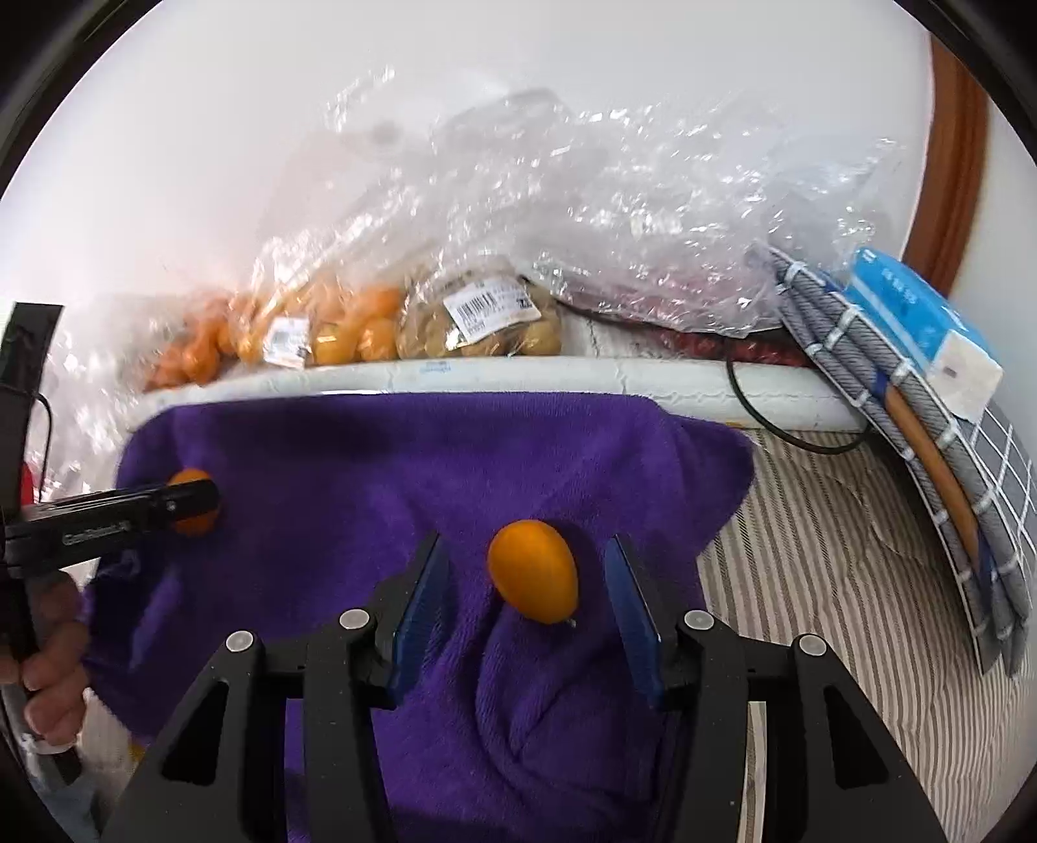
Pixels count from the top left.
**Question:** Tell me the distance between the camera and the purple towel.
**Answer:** 4.7in

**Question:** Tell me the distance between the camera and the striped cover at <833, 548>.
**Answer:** 6.3in

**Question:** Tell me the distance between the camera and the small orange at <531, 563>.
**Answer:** 5.5in

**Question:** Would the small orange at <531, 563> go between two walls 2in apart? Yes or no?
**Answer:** yes

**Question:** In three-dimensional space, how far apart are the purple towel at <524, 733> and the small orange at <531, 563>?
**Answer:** 2.6in

